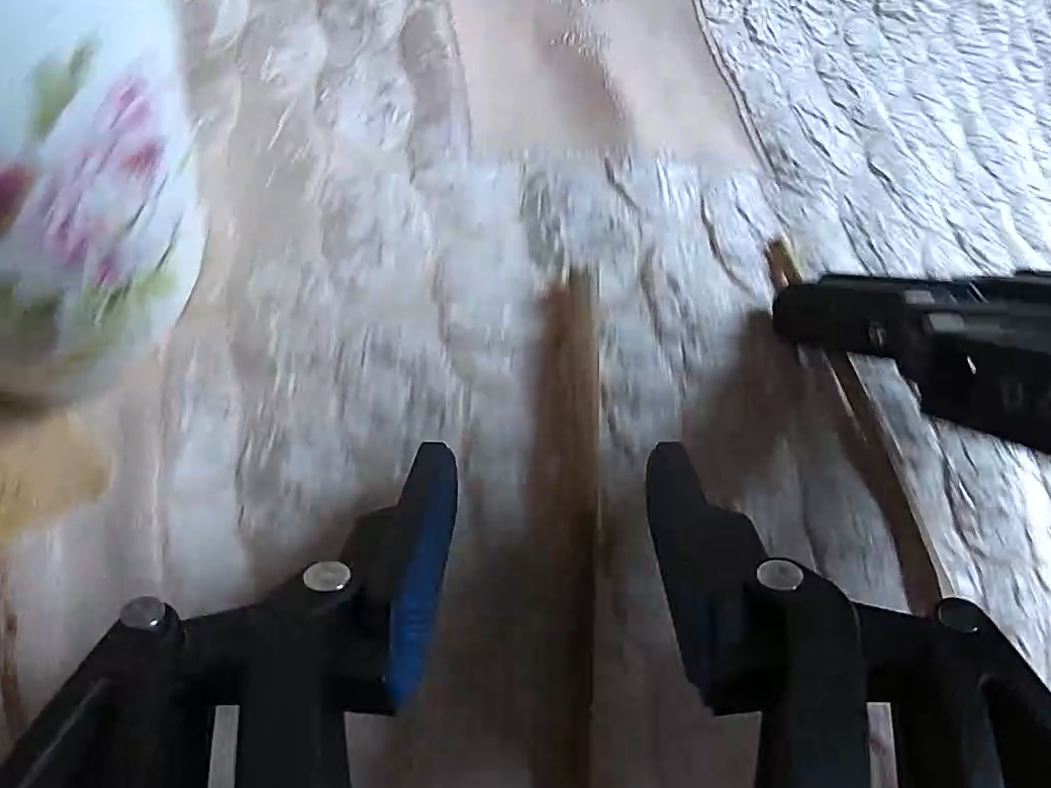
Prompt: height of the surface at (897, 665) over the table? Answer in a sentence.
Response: Relative to the table, the height of the surface at (897, 665) is 0.07 m.

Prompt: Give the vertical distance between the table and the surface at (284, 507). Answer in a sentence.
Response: The surface at (284, 507) is 0.00 m above the table.

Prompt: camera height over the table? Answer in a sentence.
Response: The camera is 0.14 m above the table.

